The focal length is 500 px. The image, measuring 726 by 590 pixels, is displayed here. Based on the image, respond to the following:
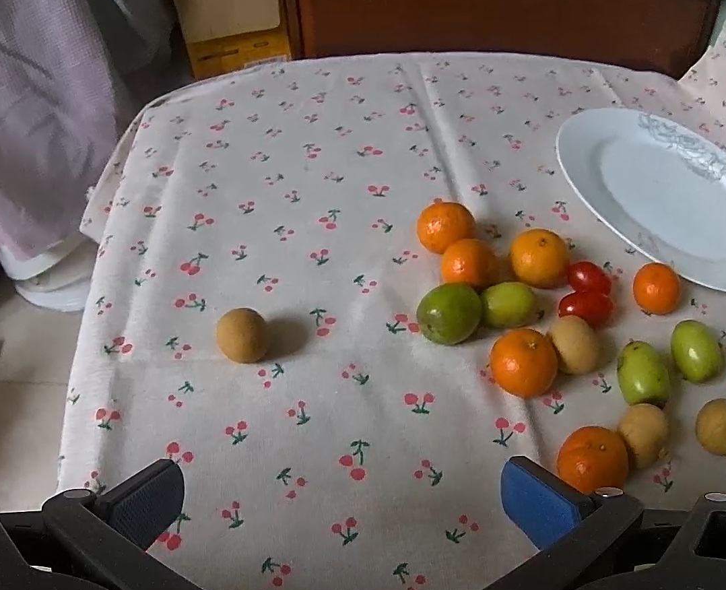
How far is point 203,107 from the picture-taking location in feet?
1.308

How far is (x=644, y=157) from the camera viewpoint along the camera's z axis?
1.141 feet

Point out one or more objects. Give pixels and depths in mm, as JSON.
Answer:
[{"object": "tablecloth", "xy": [316, 227], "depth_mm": 301}, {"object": "stray brown fruit", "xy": [242, 335], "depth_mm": 228}]

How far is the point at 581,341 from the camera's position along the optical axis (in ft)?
0.726

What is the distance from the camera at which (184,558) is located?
0.178 metres

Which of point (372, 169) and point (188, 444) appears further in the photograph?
point (372, 169)

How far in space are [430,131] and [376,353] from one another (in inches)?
7.91

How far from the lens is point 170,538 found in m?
0.183

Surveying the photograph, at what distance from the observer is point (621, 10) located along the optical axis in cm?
40.0

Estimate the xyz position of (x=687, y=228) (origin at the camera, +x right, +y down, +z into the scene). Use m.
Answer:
(0.228, -0.052, 0.298)

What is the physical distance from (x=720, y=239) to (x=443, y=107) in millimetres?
237

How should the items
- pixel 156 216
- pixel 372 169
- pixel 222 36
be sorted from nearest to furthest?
pixel 156 216
pixel 372 169
pixel 222 36

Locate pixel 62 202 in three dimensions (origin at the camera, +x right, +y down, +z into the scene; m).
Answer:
(-0.370, -0.123, 0.538)

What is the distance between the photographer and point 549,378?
0.215 m

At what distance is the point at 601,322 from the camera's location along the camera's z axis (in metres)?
0.248

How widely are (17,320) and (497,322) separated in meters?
0.760

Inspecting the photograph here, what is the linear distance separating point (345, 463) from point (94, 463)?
0.118m

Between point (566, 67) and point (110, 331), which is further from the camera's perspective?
point (566, 67)
